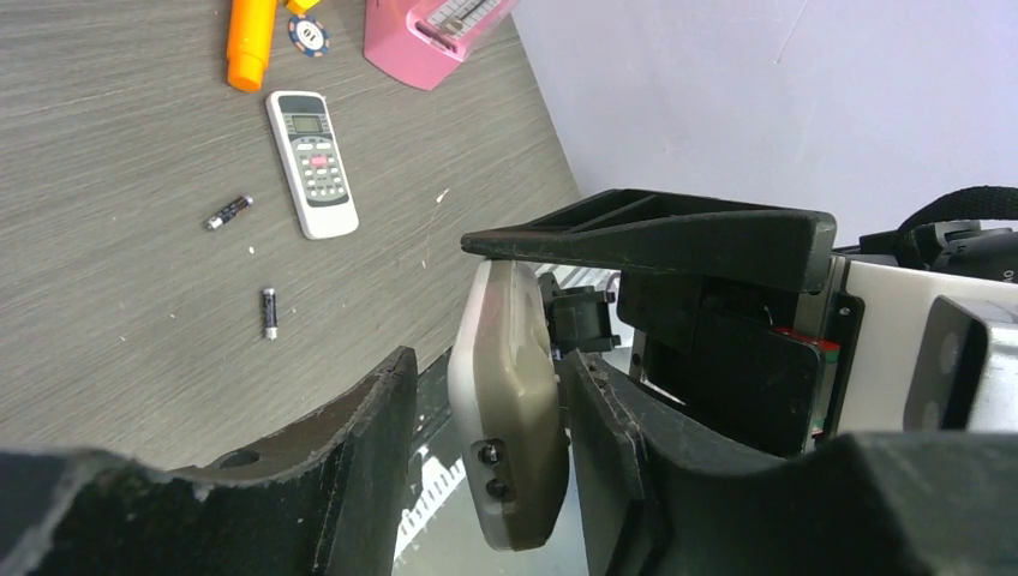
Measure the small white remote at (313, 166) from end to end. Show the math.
True size ≈ 13.4 cm
Edge pixels: (292, 92), (333, 236)
Apparent size = √((333 − 292)² + (236 − 92)²) = 150 px
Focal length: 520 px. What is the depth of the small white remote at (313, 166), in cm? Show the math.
Distance from the camera = focal length × true size ÷ apparent size = 520 × 13.4 ÷ 150 = 46.5 cm
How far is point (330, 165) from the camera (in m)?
0.485
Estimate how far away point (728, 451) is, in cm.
7.2
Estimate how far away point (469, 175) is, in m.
0.650
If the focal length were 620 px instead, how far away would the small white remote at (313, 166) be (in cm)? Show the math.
Distance from the camera = focal length × true size ÷ apparent size = 620 × 13.4 ÷ 150 = 55.4 cm
